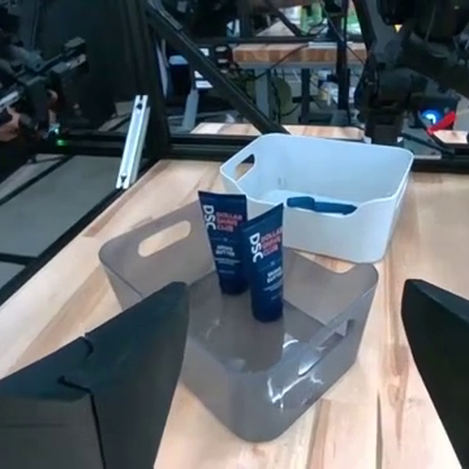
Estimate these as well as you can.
<question>Measure the sideways offset of the grey tray at (x=143, y=254) from the jaws. (Unit: centimeters)</question>
<answer>left by 12.2 centimetres</answer>
<question>How much does the wrist need to advance for the fingertips to be even with the grey tray at (x=143, y=254)? (Unit: centimeters)</question>
<answer>about 26.2 centimetres</answer>
